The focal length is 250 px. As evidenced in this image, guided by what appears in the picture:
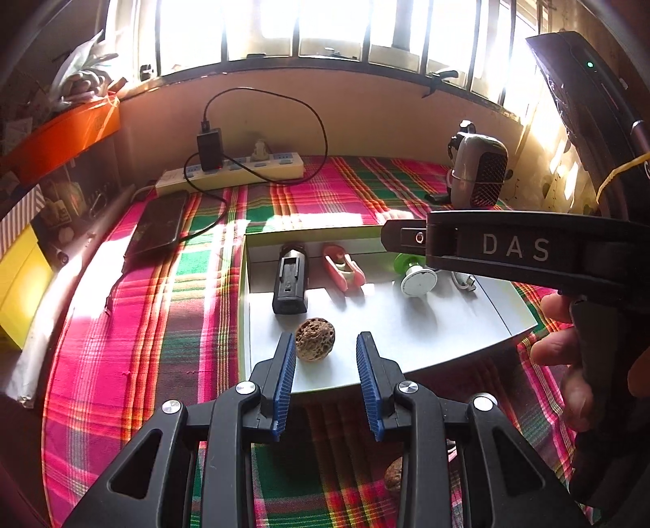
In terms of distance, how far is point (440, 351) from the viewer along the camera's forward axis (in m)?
0.183

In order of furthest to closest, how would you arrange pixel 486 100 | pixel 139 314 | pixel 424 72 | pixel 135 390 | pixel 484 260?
pixel 486 100 > pixel 424 72 > pixel 139 314 > pixel 135 390 > pixel 484 260

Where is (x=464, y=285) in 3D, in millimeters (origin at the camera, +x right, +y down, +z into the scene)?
(144, 10, 228)

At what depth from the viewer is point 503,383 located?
0.522 feet

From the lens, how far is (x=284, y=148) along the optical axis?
1.539ft

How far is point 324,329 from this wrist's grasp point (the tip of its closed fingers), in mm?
30

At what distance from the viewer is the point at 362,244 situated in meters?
0.250

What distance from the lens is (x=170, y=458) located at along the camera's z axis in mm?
43

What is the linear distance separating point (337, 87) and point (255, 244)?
1.299 feet

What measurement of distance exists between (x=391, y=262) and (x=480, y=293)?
0.348 feet

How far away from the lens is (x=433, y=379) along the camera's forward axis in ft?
0.523

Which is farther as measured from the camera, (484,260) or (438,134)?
(438,134)

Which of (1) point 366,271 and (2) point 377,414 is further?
(1) point 366,271

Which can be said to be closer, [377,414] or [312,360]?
[377,414]

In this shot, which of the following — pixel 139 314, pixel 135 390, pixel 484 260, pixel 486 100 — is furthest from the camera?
pixel 486 100

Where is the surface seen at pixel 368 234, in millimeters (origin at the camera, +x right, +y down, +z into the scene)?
(43, -41, 243)

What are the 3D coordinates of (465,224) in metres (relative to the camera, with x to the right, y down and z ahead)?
(0.042, -0.016, 0.066)

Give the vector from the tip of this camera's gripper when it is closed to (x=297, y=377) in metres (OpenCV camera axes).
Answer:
(-0.019, 0.036, 0.032)

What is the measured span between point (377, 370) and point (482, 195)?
376 mm

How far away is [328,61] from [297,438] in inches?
22.23

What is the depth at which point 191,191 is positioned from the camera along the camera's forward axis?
1.152ft

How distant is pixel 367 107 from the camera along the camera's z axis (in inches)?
17.14

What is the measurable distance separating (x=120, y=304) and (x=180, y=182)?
0.235 meters

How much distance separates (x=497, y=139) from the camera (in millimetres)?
510

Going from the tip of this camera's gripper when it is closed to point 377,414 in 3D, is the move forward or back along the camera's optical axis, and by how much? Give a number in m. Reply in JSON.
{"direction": "back", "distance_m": 0.061}

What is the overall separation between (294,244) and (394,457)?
0.197 meters

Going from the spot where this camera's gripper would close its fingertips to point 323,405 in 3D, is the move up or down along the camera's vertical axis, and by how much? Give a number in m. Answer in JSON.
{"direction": "down", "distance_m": 0.051}
